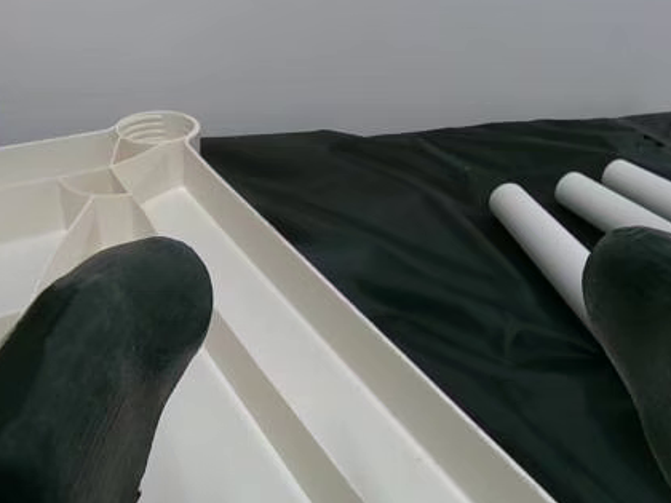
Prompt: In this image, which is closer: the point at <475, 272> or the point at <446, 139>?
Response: the point at <475, 272>

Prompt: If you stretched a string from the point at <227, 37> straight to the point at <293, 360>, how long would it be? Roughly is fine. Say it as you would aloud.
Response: thirty-one centimetres

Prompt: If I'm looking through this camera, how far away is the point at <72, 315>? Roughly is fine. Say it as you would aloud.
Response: seven centimetres

